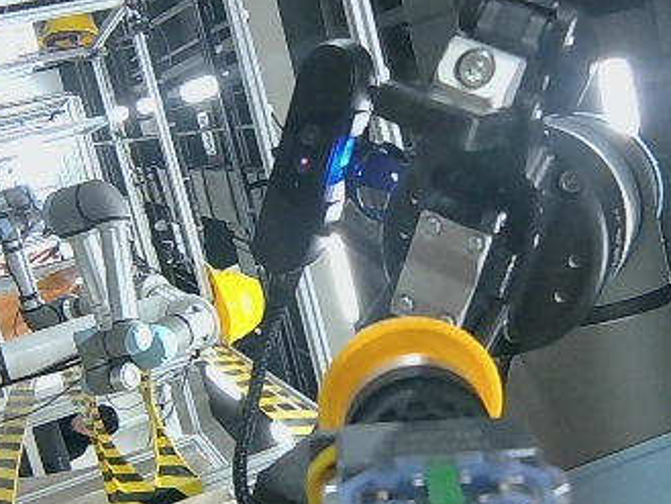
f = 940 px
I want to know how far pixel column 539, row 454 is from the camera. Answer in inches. about 6.1 in
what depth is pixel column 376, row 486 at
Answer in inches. about 5.9 in
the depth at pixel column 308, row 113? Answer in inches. about 12.7 in
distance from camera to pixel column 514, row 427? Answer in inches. about 6.4 in
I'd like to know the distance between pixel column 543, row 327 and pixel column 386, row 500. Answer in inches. about 5.8 in
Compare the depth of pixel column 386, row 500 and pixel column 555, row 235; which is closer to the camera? pixel column 386, row 500
